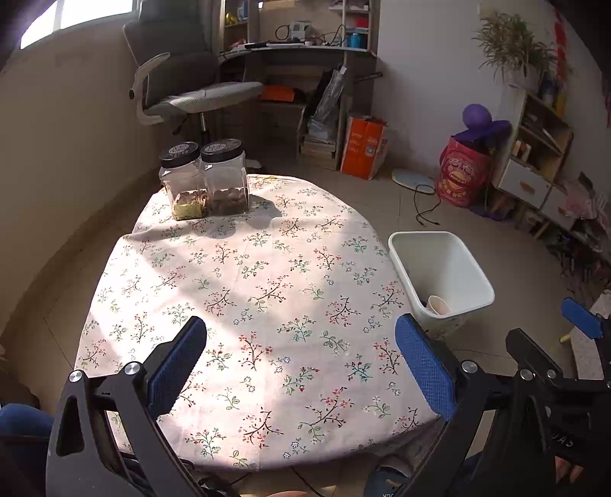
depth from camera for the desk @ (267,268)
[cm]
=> 42.4 centimeters.
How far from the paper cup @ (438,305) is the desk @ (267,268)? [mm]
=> 446 millimeters.
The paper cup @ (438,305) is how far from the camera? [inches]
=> 20.8 inches.
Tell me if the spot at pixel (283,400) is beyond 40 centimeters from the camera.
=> No.
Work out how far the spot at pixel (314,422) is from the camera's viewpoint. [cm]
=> 24.2 centimeters.
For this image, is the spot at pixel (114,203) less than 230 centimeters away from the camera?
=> Yes.
